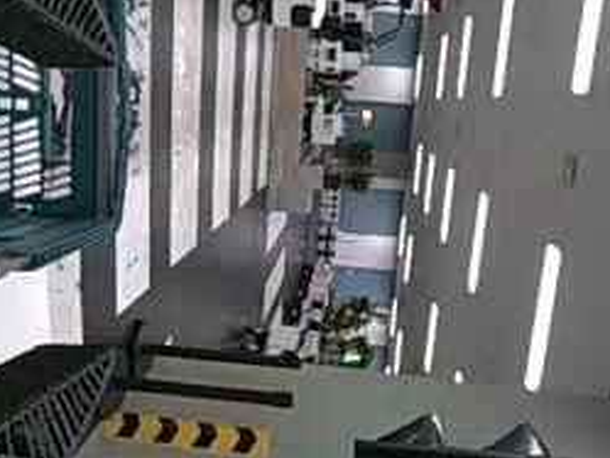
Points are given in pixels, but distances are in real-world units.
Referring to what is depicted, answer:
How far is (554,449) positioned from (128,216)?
7.730ft

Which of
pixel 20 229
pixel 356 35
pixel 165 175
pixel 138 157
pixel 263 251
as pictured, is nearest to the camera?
pixel 20 229

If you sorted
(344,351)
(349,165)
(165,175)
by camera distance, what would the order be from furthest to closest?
(349,165)
(344,351)
(165,175)

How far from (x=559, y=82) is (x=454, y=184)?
4075 mm

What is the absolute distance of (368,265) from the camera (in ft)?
42.93

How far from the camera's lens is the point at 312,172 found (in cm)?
827.3

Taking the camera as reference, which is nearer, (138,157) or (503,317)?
(138,157)

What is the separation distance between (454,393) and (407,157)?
9.98 m

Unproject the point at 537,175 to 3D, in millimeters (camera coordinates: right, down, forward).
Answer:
(2050, -478, 4632)

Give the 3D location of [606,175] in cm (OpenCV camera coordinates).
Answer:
(192.5, -34.7, 334.8)

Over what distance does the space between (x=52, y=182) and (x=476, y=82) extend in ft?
24.95

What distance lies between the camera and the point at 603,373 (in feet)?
10.53

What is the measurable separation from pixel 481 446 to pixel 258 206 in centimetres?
408.9

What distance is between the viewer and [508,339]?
5.05 metres

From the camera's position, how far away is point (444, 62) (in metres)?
10.02

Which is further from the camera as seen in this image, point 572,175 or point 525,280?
point 525,280

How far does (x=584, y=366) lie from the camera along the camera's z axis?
3.47 m

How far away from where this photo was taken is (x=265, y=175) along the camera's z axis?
635.3 centimetres

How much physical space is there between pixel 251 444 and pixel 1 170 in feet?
7.60

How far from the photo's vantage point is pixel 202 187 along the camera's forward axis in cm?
380.3

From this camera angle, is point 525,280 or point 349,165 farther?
point 349,165

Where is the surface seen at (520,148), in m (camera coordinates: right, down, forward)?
(2.115, -0.797, 5.150)

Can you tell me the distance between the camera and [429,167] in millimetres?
10963
